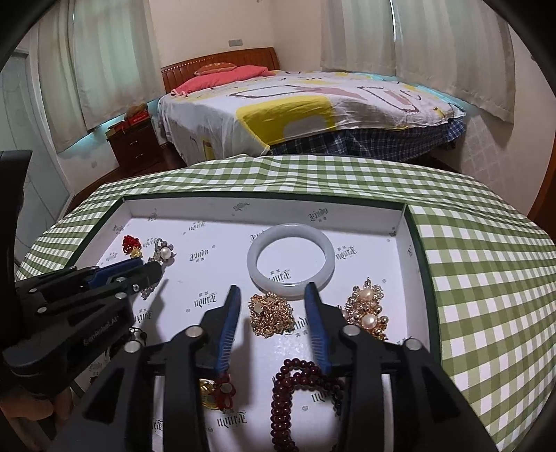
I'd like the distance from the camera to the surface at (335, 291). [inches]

5.7 in

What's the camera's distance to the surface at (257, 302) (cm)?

14.1 cm

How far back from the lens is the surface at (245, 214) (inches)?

8.0 in

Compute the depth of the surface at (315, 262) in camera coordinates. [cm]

16.6 cm

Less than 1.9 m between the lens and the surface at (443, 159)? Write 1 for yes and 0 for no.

1

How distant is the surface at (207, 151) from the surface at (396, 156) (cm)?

63.0 cm

